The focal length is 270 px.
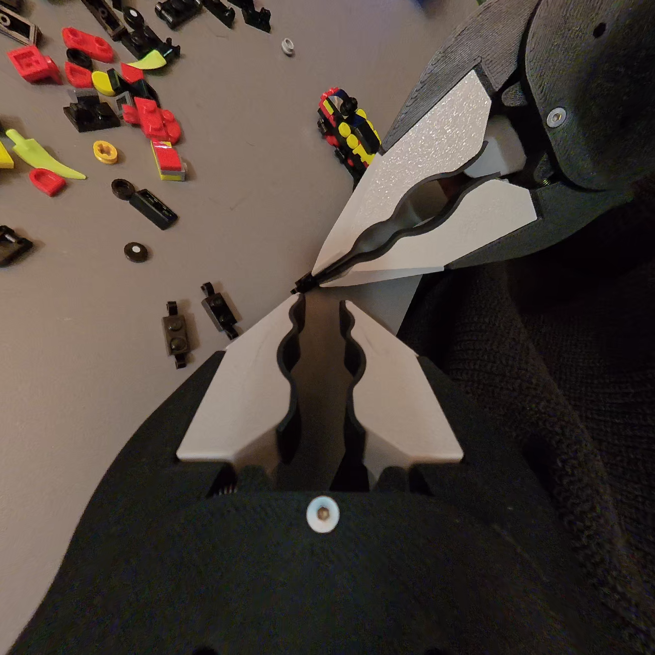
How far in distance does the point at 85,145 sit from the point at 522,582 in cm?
18.2

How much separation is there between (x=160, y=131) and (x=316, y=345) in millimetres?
124

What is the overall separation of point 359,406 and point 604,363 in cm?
17.5

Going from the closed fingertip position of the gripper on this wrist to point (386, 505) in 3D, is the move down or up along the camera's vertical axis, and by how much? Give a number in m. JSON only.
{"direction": "down", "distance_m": 0.048}

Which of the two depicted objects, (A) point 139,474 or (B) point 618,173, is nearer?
(A) point 139,474

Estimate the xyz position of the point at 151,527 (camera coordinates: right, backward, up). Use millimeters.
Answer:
(-33, -52, -37)

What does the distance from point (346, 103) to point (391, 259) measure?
11.2cm

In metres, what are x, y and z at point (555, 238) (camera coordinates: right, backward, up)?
(0.098, -0.119, 0.038)

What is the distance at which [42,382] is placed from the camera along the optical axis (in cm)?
9.4

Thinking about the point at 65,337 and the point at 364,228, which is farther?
the point at 364,228

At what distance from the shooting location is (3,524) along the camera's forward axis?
84mm

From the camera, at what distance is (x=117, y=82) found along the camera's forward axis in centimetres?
11.2

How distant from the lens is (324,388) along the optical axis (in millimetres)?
160

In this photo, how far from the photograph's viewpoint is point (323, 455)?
6.01 inches

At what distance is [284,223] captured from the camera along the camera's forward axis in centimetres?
15.9

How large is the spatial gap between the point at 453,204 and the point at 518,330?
82 millimetres

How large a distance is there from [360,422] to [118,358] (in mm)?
97

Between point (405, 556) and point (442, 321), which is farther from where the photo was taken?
point (442, 321)

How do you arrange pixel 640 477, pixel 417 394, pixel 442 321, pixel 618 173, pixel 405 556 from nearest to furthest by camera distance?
pixel 405 556 → pixel 417 394 → pixel 618 173 → pixel 640 477 → pixel 442 321

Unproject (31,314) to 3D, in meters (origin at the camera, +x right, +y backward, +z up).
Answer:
(-0.102, -0.095, 0.005)

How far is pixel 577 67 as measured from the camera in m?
0.092

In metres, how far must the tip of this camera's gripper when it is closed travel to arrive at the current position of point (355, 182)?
0.102

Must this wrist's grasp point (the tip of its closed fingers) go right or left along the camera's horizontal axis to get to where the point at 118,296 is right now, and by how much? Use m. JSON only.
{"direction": "left", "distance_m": 0.083}

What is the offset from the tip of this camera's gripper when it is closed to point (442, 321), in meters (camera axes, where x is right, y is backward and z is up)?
(0.081, -0.040, -0.010)

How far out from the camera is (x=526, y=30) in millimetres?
92

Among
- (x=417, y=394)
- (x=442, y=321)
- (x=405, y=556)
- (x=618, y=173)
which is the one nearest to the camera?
(x=405, y=556)

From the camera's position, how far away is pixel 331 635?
0.124 feet
